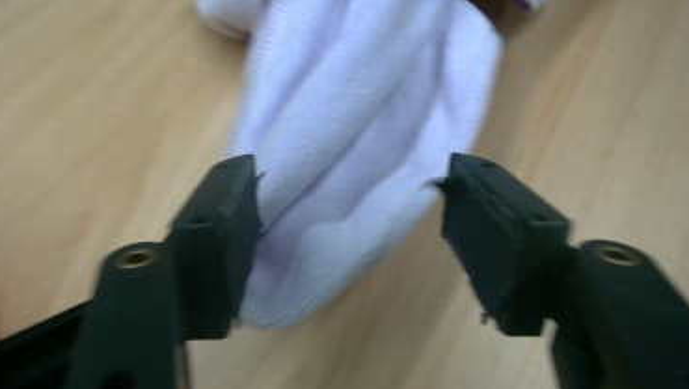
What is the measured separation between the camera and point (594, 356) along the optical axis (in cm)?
6.9

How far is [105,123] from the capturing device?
0.706 feet

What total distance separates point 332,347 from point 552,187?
12.3 centimetres

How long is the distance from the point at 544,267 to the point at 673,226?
0.475 feet

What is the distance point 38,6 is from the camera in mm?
268

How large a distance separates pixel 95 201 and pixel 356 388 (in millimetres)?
150

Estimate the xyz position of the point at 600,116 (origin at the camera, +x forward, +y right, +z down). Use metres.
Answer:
(0.210, 0.129, -0.040)

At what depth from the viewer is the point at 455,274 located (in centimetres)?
17.1

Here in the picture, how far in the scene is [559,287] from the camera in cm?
7.9

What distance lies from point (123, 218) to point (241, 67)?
0.353 ft

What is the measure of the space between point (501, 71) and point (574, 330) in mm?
184

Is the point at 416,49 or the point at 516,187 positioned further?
the point at 416,49

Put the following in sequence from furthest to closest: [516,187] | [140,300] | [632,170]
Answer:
[632,170] → [516,187] → [140,300]

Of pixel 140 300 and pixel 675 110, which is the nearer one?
pixel 140 300

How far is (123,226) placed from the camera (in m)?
0.185

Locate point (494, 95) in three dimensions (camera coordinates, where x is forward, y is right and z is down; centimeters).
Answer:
(21.8, 7.9, -5.3)

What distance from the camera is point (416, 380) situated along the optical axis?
0.496 ft

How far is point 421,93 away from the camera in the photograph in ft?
0.582

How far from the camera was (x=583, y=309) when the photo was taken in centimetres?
6.9

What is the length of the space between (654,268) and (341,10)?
152mm

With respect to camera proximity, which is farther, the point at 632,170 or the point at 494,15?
the point at 494,15

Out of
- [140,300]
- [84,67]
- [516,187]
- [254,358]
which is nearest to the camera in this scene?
[140,300]

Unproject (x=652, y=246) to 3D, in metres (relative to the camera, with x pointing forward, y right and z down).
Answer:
(0.176, 0.129, 0.022)
